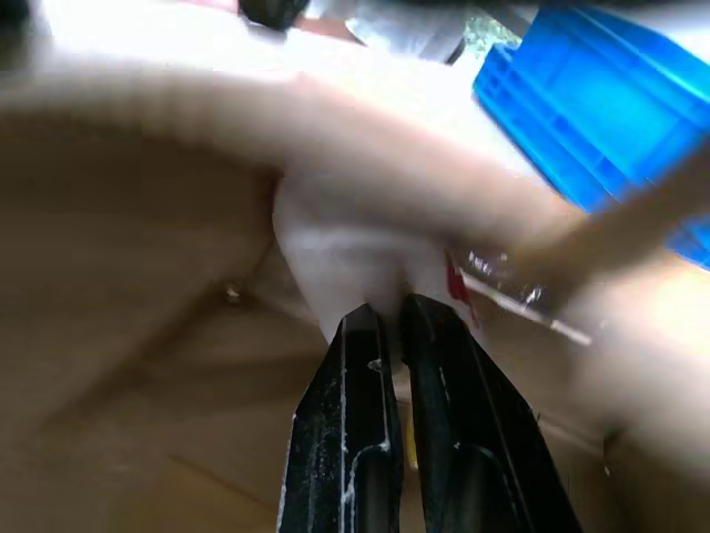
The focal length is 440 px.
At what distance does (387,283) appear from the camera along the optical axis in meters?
0.099

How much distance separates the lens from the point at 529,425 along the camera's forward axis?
0.066m

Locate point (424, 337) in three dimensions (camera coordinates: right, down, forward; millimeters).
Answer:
(14, 13, 80)

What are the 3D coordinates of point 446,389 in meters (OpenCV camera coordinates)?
(0.015, 0.019, 0.068)

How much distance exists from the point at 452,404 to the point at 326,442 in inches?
0.76

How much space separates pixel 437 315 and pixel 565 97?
1.820 feet

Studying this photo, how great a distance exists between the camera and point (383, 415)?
6.5 cm

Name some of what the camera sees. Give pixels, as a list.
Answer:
- white plush toy [344, 254]

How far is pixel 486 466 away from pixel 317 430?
0.080ft

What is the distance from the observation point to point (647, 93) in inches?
17.87

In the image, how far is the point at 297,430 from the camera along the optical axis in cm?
6.8

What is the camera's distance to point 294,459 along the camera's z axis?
0.064 metres

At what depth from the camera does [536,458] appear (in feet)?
0.202

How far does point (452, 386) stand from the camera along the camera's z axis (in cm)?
6.8

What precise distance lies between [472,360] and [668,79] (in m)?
0.515
